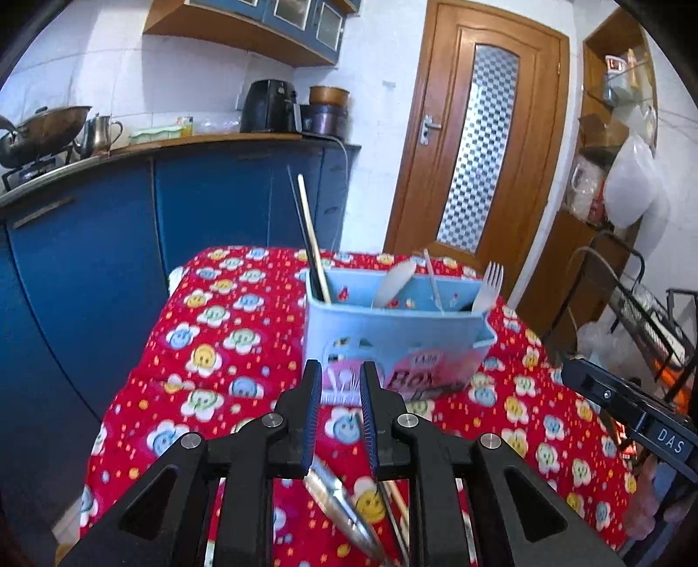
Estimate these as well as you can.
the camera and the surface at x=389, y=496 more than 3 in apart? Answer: Yes
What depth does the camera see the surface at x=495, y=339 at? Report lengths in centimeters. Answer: I'd estimate 24.2 cm.
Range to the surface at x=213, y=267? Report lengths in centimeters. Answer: It's roughly 40.6 cm from the lens.
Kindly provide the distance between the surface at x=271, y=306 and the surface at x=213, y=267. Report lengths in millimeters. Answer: Around 147 mm, point to point.
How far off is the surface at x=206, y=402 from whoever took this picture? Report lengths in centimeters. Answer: Its depth is about 21.2 cm.
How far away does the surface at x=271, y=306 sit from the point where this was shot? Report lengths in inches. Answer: About 13.6 in.
